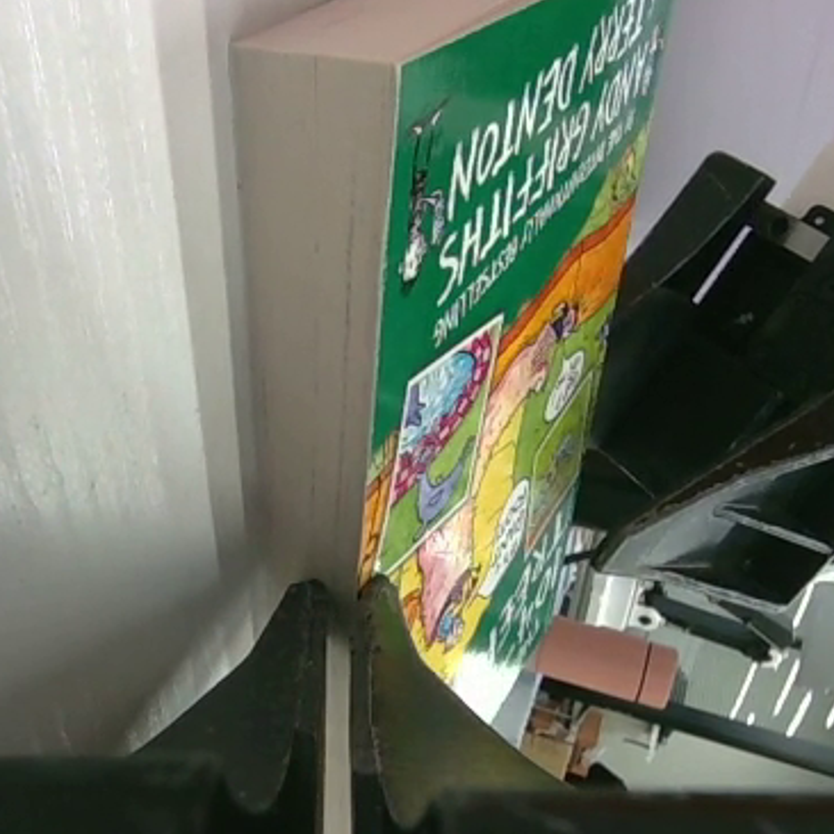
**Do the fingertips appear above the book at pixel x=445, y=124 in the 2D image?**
No.

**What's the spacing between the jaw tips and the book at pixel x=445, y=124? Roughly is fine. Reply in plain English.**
Close to 3 inches.

